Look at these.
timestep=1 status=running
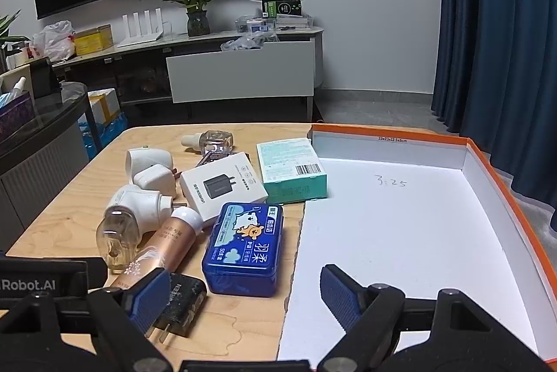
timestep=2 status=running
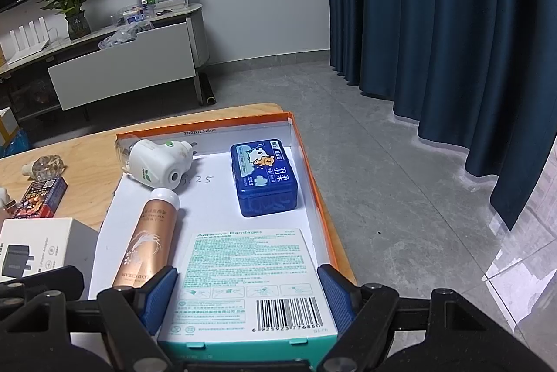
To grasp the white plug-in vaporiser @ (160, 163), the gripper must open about 0.048m.
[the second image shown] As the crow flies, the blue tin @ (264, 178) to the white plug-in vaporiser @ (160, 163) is 0.112m.
